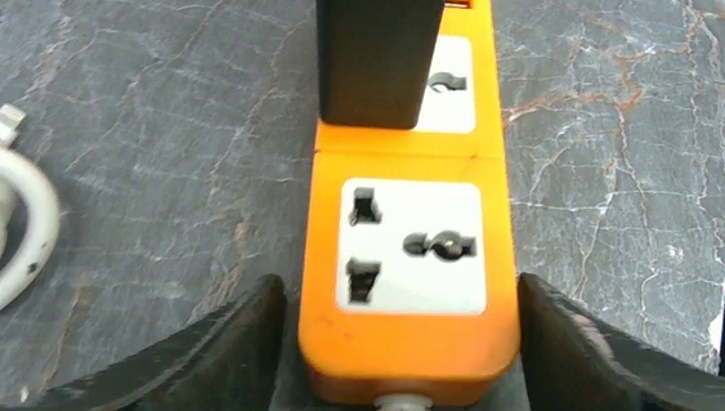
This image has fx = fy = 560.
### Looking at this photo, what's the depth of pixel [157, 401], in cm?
The depth is 7.8 centimeters.

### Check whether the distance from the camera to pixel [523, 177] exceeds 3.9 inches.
Yes

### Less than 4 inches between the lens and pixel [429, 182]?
No

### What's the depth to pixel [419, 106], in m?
0.139 meters from the camera.

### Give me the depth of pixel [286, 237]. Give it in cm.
Roughly 16.4 centimeters.

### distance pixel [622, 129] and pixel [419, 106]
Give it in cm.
Somewhere around 9.0 centimeters.

